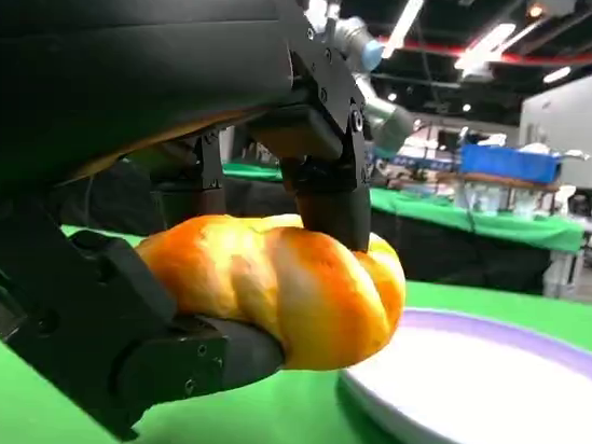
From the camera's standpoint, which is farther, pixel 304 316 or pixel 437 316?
pixel 437 316

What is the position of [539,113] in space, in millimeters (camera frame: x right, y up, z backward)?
(874, 391, -1495)

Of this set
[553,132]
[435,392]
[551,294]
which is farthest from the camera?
[553,132]

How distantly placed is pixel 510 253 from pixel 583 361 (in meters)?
0.75

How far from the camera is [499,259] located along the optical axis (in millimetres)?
978

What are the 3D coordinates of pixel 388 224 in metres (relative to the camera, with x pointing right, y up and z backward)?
(0.213, -0.006, -0.979)

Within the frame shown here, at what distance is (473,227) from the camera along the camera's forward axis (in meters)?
0.97

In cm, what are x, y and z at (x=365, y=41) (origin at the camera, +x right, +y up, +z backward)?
(28.6, 75.4, -174.5)

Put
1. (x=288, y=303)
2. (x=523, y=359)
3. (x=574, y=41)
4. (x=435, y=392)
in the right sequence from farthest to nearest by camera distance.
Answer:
(x=574, y=41) > (x=523, y=359) > (x=435, y=392) > (x=288, y=303)

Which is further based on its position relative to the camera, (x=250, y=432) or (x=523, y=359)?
(x=523, y=359)

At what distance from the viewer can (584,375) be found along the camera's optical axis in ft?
0.93

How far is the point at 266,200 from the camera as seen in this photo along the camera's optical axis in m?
1.01

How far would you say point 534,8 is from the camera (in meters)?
3.81

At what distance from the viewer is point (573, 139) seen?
4.235ft

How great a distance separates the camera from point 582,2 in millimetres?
3949

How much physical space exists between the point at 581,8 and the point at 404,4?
206.3 centimetres

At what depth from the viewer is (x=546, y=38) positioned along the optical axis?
4792 millimetres

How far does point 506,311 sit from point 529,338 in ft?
0.55

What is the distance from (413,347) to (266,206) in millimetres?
740

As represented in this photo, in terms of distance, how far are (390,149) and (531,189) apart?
2.357 feet

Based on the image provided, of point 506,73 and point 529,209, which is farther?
point 506,73

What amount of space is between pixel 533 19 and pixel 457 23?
1.00m

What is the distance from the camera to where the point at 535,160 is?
3.358 ft
